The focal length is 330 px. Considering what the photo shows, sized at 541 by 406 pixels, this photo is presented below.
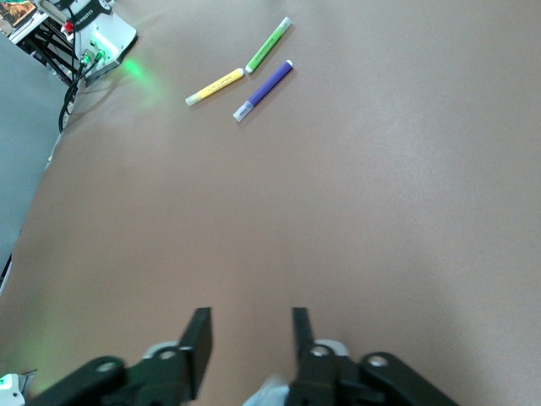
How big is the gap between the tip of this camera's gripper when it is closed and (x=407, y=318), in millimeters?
179

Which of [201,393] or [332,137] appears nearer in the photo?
[201,393]

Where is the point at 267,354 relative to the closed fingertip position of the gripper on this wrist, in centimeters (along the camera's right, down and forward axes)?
(0.6, 9.1, 16.3)

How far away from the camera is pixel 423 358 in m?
0.262

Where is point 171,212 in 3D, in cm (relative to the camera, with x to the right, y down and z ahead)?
(-15.9, 1.3, 51.2)

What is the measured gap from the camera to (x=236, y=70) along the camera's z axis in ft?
1.984

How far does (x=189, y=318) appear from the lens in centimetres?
39.4

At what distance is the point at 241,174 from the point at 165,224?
0.473 ft

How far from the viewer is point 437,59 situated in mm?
406

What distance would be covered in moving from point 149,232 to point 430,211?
1.317 ft

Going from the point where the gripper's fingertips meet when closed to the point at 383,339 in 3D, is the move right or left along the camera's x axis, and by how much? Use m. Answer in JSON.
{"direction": "right", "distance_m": 0.107}

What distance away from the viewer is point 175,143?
1.989ft

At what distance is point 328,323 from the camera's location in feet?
1.026

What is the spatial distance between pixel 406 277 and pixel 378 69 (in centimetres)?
29.3

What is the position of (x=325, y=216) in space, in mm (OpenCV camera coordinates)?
(60, 14, 373)

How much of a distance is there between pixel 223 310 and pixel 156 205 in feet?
0.800

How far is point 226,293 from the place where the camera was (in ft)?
1.270

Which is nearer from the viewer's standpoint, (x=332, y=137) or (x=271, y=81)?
(x=332, y=137)

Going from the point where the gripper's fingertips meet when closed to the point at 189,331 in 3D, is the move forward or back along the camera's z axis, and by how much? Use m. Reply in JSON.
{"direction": "back", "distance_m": 0.029}

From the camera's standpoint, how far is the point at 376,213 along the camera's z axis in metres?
0.344

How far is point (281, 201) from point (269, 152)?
92 millimetres

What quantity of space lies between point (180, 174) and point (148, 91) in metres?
0.354

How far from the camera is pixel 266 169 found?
45.6 cm

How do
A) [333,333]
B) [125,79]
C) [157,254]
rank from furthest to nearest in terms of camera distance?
[125,79] → [157,254] → [333,333]

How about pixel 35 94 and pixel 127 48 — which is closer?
pixel 35 94

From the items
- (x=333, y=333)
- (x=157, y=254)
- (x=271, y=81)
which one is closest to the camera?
(x=333, y=333)

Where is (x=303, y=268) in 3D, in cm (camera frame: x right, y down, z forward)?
(3.4, 6.9, 35.4)
